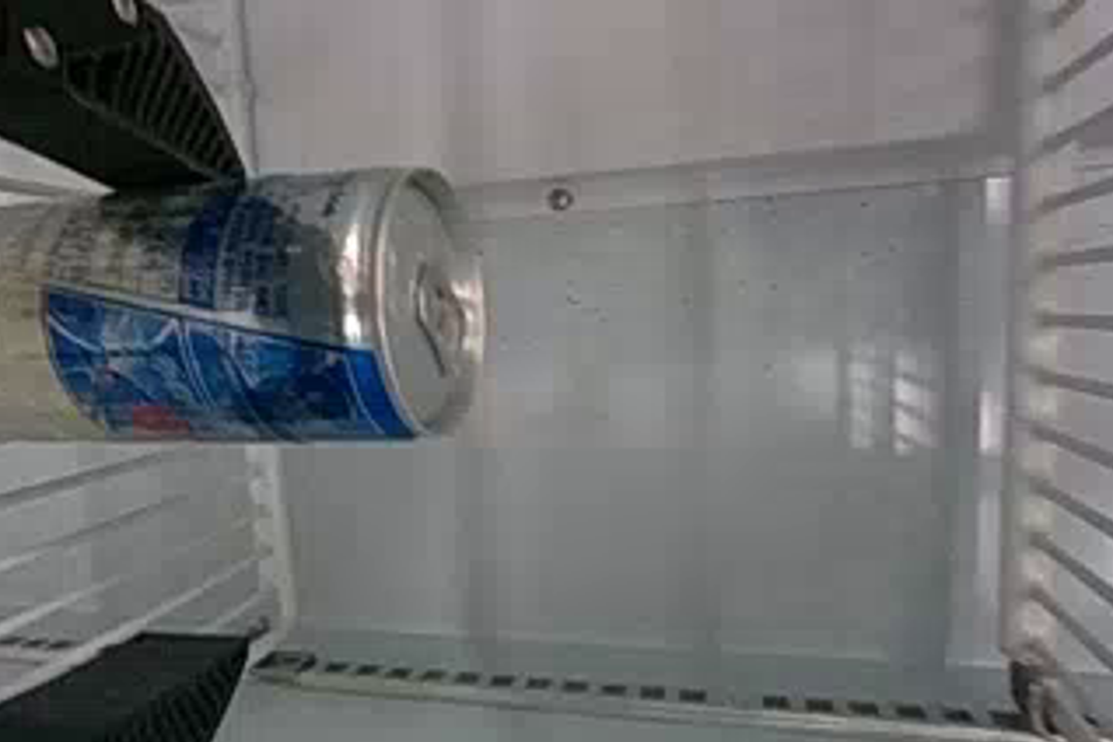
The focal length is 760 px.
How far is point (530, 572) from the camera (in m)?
0.32
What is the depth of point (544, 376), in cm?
30.8
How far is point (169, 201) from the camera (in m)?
0.14
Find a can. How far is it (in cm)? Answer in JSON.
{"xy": [257, 309], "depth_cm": 12.9}
